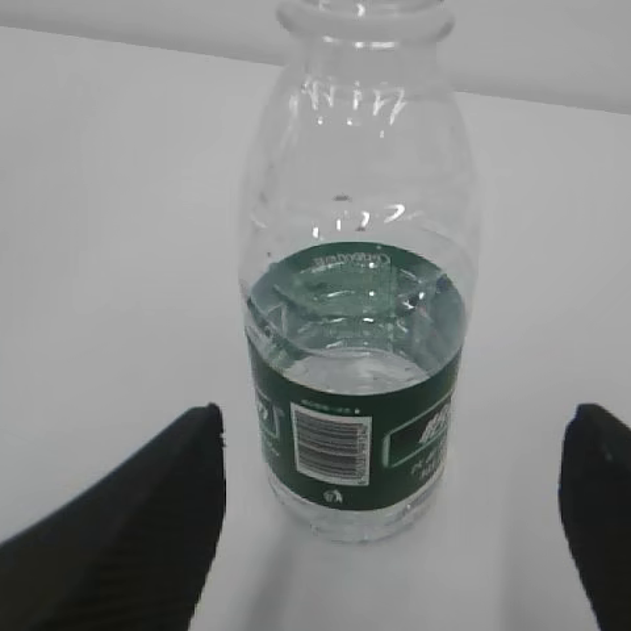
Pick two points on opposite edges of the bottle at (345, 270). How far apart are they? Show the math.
True size ≈ 11.0 cm
Edges: (239, 270), (475, 270)
Size in pixels = 475 - 239 = 236 px
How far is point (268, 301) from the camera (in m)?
0.149
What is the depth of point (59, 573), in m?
0.068
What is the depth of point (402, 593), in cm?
19.1
